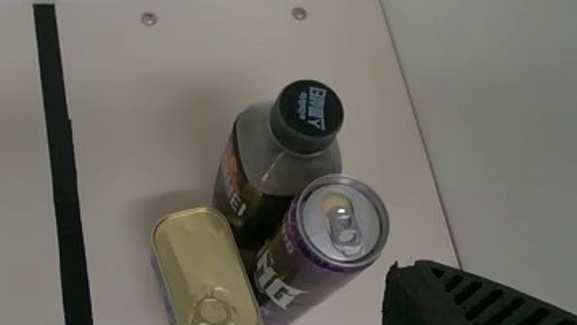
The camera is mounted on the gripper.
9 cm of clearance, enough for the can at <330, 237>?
yes
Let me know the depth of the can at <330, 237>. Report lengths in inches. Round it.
around 14 in
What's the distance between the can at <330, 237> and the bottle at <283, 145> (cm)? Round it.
around 6 cm
